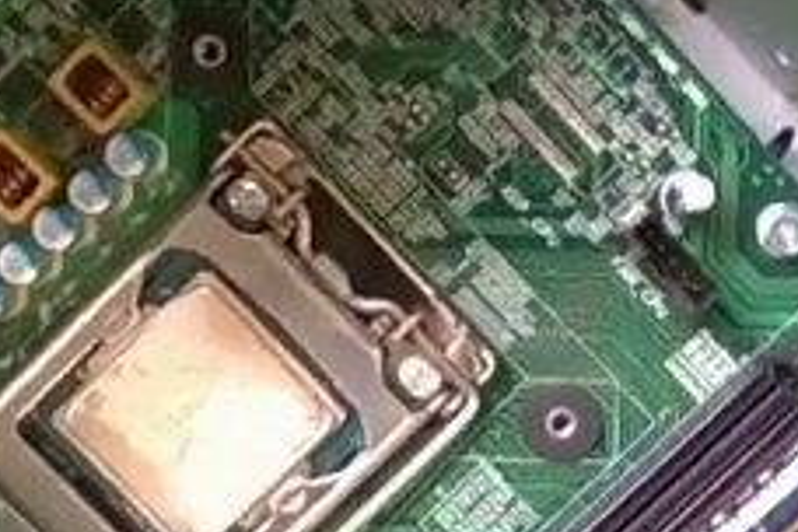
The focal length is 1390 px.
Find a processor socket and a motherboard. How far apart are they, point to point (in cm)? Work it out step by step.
Processor socket: pixel (246, 397), depth ≈ 20.1 cm
Motherboard: pixel (120, 337), depth ≈ 20.0 cm
Difference across the image ≈ 2.0 cm
Depth difference = 20.1 - 20.0 = 0.1 cm
Straight-line distance = √(difference across the image² + depth difference²) = √(2.0² + 0.1²) = 2.0 cm
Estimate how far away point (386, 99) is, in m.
0.201
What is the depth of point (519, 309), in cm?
20.5
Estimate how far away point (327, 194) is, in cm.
20.1
